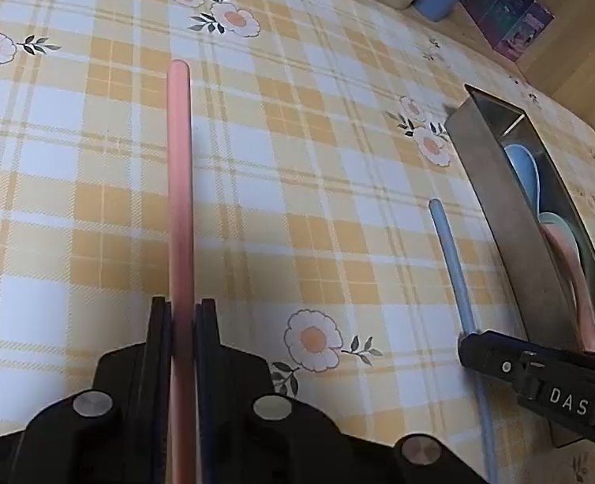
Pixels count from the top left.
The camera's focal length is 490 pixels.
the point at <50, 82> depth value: 0.209 meters
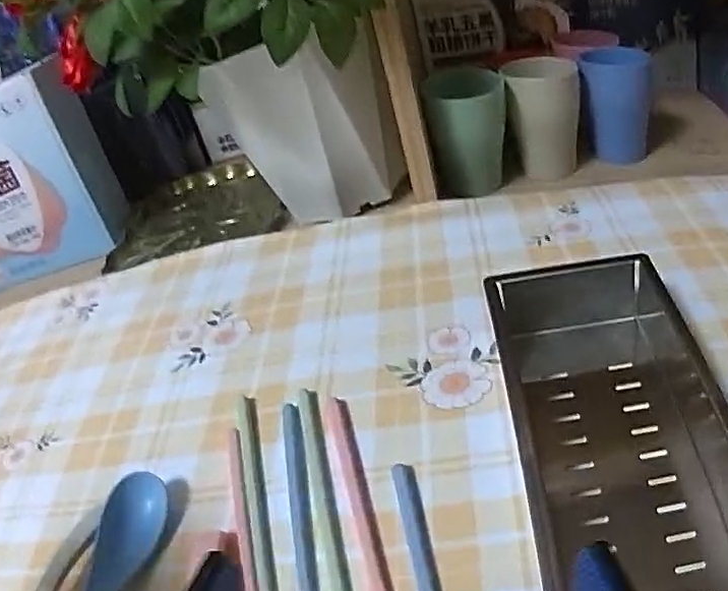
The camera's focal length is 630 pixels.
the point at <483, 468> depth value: 0.295 meters
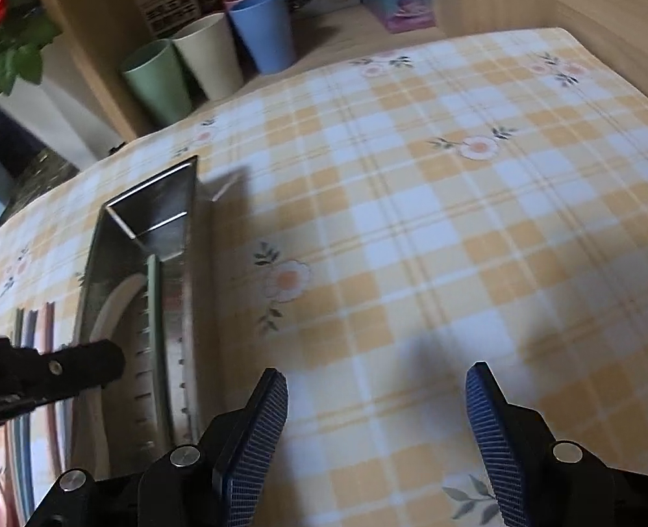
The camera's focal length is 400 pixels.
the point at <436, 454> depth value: 0.163 meters
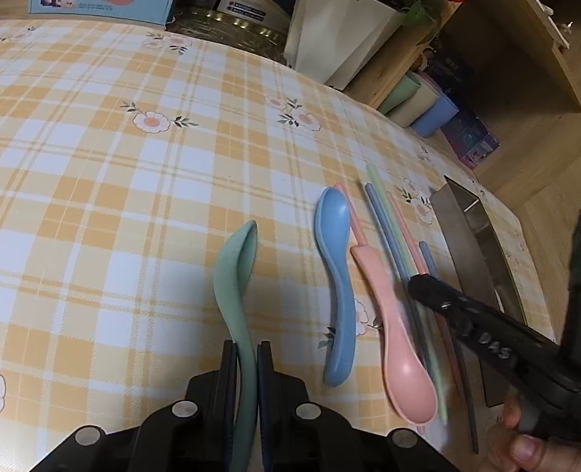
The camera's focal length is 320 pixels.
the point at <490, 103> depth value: 0.686 meters
